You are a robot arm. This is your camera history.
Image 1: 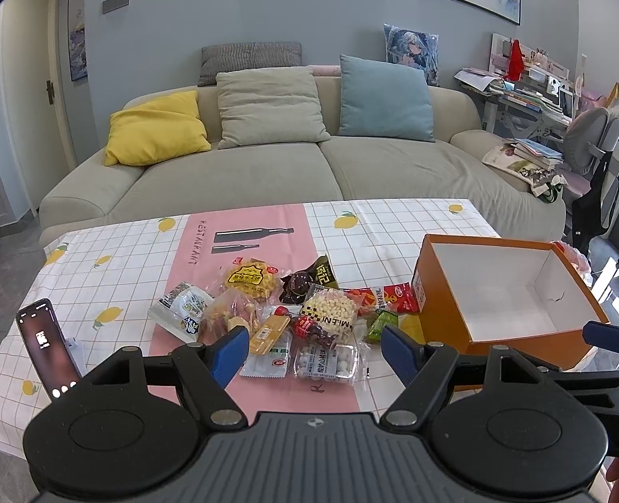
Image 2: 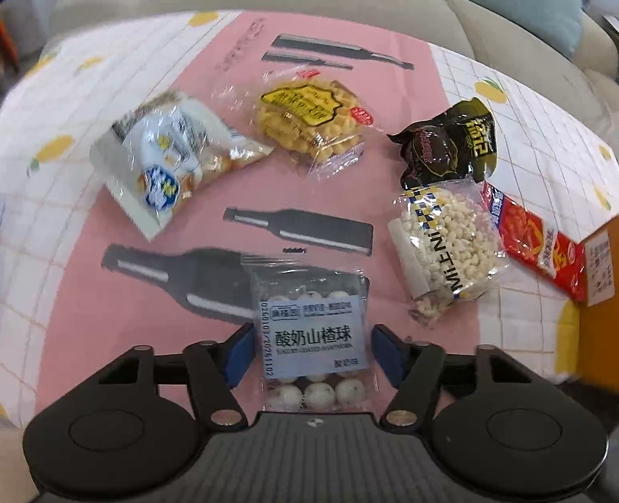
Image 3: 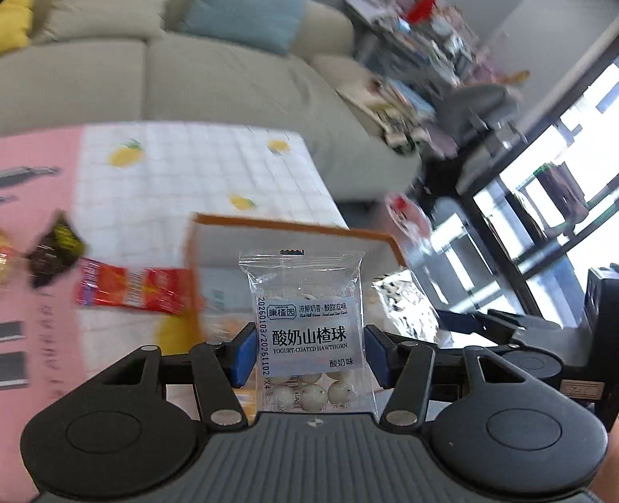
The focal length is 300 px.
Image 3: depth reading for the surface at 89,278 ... 28 cm
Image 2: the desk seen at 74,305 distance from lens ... 15 cm
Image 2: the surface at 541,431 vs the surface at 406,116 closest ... the surface at 541,431
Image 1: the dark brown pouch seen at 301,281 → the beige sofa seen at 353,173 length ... 54 cm
